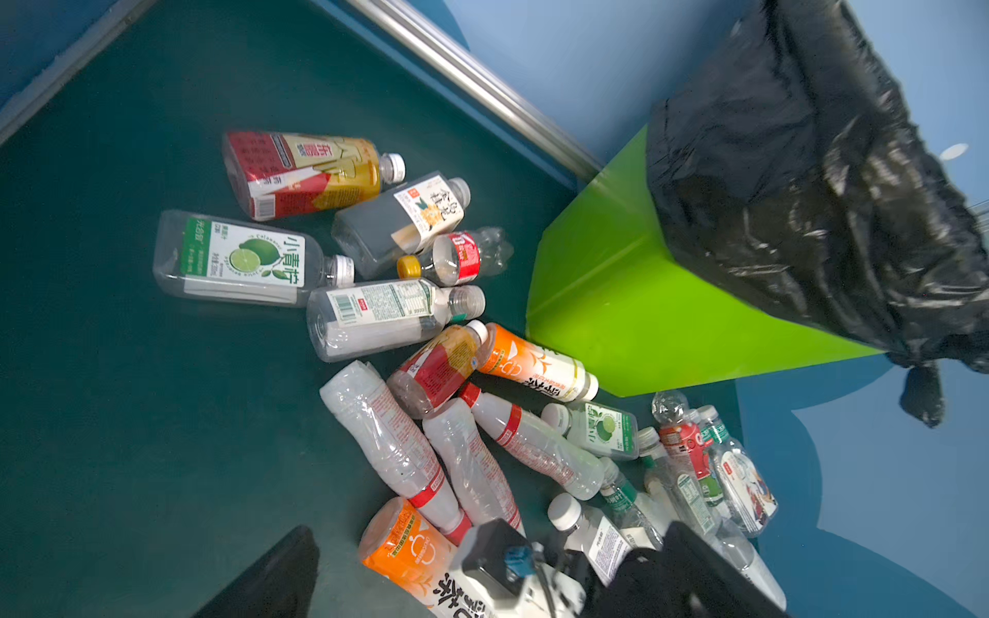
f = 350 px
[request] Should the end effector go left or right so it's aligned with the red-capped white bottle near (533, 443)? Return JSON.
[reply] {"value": "right"}
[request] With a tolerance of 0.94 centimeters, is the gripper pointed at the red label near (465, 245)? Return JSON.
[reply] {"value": false}
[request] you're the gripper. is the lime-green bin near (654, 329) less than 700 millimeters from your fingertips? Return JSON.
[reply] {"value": true}
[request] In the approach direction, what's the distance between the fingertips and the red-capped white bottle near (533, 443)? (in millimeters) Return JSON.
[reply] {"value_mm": 244}
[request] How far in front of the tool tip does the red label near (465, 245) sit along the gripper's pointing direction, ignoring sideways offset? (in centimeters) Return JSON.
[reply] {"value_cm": 35.6}
